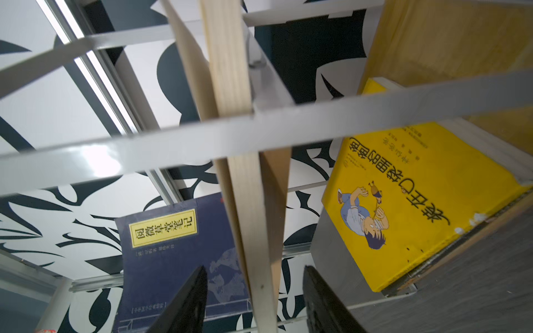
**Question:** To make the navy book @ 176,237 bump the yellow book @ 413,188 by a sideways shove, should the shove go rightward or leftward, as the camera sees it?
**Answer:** rightward

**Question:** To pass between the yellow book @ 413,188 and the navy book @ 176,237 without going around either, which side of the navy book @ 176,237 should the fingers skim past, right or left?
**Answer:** right

